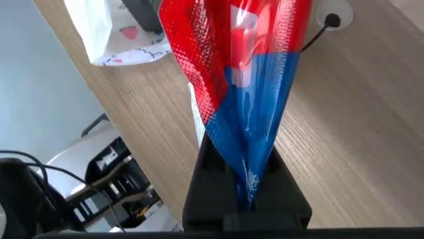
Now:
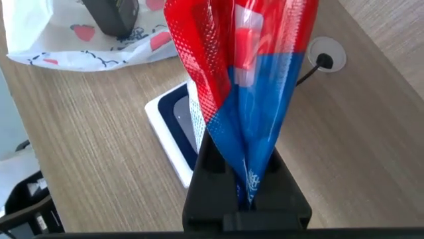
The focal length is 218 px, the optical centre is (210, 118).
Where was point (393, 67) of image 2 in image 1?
[402, 13]
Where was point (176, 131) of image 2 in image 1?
hidden
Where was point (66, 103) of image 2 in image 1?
[128, 90]
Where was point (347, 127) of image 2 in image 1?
[356, 76]
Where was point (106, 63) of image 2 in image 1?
[154, 55]
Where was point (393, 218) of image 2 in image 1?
[399, 147]
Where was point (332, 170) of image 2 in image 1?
[343, 114]
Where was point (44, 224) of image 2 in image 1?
[116, 190]
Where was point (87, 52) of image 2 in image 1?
[139, 49]
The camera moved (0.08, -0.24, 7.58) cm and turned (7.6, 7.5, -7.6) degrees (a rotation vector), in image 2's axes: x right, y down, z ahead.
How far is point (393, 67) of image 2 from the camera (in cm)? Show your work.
Match in image 1: (402, 13)
Lens distortion: small
With the camera's turn undone = (402, 13) rotated by (-7.6, -7.5, 7.6) degrees = (358, 75)
Parallax in x = 358 − 393 = -35 px
Pixels from centre = 358 − 210 = 148 px
Depth = (focal length × move right − pixels from centre × move ahead) / parallax = (218 × 0.08 − 148 × 7.58) / (-35) = (17.44 − 1121.84) / (-35) = -1104.4 / (-35) = 31.6 cm
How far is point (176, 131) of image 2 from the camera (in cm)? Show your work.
Match in image 1: hidden, so can't triangulate
Estimated depth ≈ 21.0 cm
